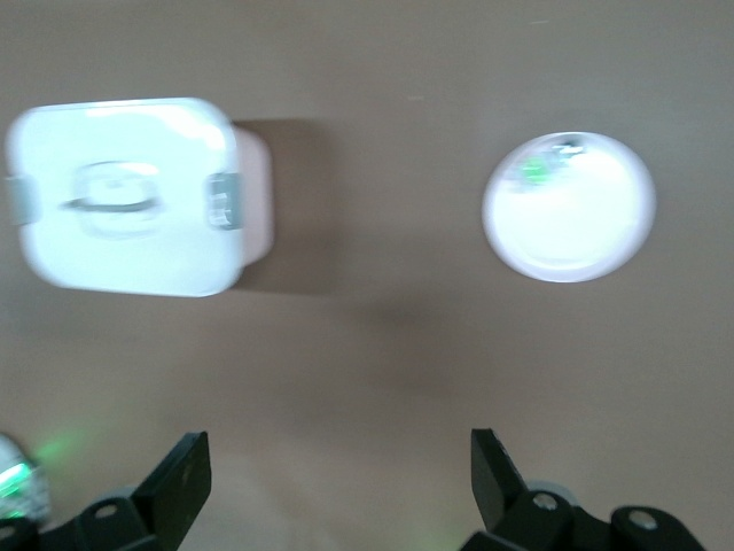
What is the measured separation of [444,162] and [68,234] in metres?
0.516

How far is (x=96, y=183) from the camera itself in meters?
0.565

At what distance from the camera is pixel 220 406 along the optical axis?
78.0 centimetres

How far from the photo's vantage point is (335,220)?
2.137 feet

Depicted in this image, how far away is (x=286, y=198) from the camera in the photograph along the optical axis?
66.5 centimetres

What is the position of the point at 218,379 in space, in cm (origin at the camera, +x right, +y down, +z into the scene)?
(-26.3, 17.7, 76.9)

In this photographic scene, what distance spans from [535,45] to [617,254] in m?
0.275

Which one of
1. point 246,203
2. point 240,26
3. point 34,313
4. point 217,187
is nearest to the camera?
point 217,187

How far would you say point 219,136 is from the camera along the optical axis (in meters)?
0.506

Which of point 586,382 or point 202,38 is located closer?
point 586,382

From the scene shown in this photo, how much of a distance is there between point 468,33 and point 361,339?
44.0 cm

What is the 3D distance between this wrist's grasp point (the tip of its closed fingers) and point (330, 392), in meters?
0.564

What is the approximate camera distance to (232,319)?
2.416ft

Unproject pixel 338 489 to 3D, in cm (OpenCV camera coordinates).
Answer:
(-5.2, 35.8, 74.6)

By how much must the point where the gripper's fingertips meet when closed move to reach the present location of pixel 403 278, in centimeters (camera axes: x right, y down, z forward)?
(5.9, -5.8, 47.7)

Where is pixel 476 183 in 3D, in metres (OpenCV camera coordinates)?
(0.141, -0.125, 0.587)

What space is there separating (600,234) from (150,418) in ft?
2.695

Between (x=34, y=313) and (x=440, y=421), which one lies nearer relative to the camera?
(x=440, y=421)

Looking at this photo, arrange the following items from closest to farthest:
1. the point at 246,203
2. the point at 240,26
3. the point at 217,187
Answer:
the point at 217,187 → the point at 246,203 → the point at 240,26

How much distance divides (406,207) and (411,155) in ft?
0.229

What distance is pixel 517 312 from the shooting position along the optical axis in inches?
23.83

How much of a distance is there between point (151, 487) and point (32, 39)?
0.920m

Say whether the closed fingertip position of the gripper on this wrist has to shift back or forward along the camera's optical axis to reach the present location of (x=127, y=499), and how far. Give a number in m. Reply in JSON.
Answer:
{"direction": "back", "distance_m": 0.051}

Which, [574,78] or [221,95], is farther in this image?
[221,95]

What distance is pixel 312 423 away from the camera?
2.406ft

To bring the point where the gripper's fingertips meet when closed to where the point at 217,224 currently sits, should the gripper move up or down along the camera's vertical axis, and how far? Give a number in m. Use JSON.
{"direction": "up", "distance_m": 0.122}

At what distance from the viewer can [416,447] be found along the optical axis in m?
0.689
